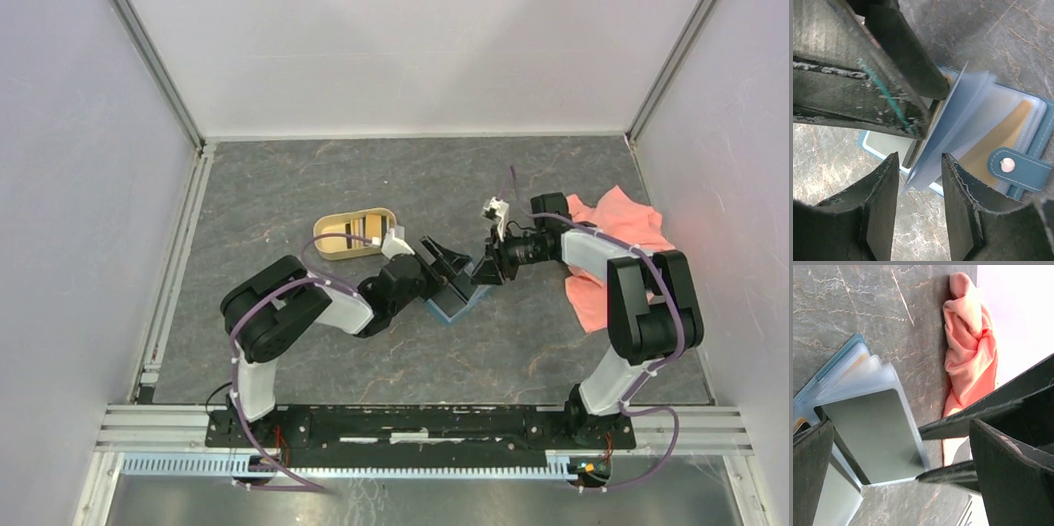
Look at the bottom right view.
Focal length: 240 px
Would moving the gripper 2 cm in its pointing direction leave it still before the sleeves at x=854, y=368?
Yes.
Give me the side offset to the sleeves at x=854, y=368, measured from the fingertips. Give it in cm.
Left: 3.2 cm.
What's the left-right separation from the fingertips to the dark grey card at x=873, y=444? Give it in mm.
Left: 19 mm.
